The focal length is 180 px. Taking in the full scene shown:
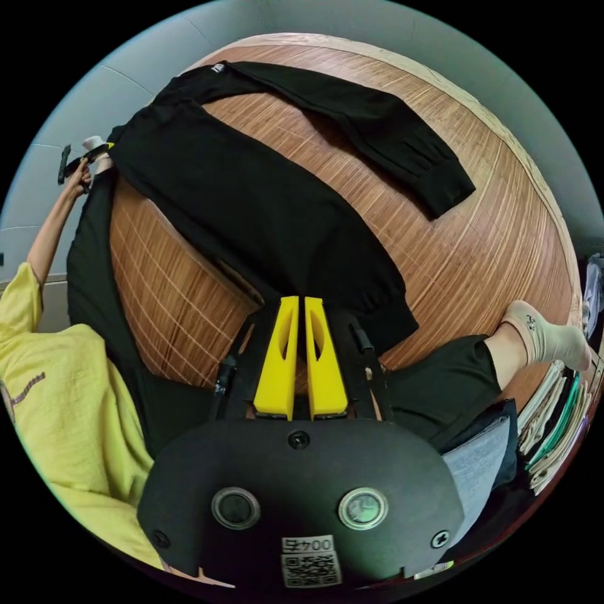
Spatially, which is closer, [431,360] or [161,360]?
[431,360]

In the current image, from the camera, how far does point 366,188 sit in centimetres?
21.4

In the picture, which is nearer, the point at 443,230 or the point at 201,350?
the point at 443,230

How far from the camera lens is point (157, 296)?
0.950ft

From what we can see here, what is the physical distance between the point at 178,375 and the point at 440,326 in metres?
0.55

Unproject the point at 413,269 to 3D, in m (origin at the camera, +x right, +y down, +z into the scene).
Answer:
(0.160, -0.055, 0.225)

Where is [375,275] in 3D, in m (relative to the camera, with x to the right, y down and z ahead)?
(0.096, -0.042, 0.221)

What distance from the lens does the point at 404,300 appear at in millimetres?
225

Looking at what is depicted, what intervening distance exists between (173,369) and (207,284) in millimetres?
250

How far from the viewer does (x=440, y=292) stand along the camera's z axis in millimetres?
223

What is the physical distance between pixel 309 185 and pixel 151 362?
54.1 centimetres

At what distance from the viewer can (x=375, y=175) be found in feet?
0.68

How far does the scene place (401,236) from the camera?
8.65 inches

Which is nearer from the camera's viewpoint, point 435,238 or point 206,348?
point 435,238

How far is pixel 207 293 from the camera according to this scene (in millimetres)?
268

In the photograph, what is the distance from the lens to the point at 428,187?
0.618 feet

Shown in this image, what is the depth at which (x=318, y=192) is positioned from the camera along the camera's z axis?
0.21 m

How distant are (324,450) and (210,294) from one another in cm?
28.3

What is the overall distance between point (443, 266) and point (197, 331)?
428 mm

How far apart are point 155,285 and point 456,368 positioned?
0.55 meters

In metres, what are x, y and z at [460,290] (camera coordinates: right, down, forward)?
(0.254, -0.027, 0.217)
